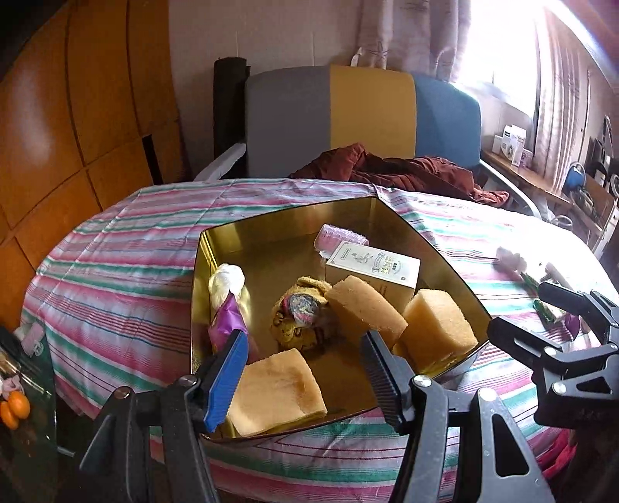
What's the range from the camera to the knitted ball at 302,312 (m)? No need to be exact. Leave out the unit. 0.20
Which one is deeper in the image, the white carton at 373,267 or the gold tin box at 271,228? gold tin box
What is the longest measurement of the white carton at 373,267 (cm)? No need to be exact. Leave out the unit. 10
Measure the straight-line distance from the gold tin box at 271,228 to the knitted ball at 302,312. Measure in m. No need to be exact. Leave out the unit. 0.19
